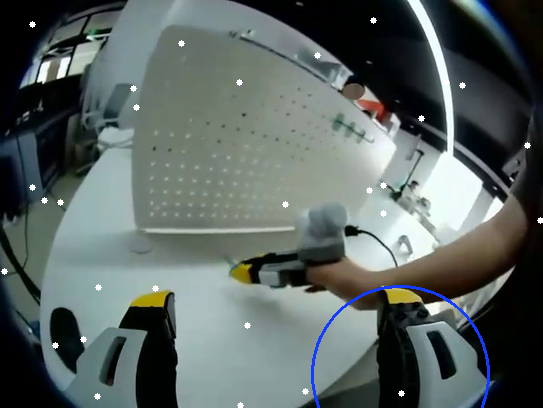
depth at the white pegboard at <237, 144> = 28.9 cm
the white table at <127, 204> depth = 32.9 cm
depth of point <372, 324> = 31.1 cm
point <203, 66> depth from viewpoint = 18.0 cm
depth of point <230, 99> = 23.2 cm
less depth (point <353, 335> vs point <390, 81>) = Point <353, 335>
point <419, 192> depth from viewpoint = 385.1 cm
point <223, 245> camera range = 36.9 cm
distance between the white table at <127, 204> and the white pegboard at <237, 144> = 31.0 cm
